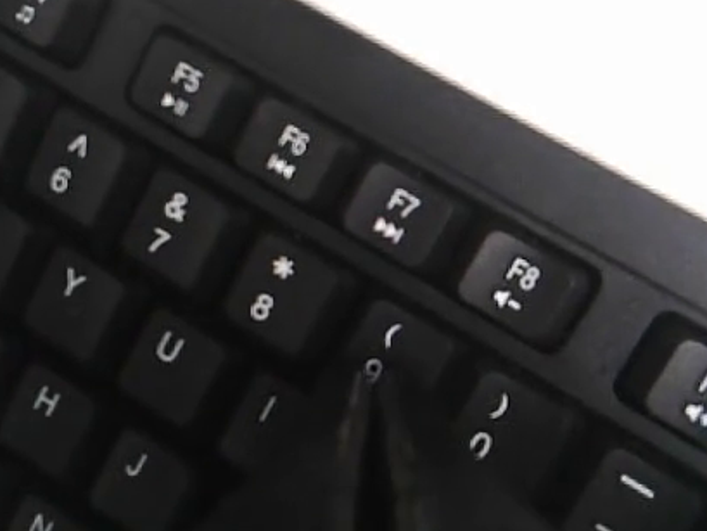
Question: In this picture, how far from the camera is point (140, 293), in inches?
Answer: 5 inches

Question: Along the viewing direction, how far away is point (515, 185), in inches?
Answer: 5 inches

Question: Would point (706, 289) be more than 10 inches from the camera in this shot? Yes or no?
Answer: No

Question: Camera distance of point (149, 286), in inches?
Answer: 5 inches

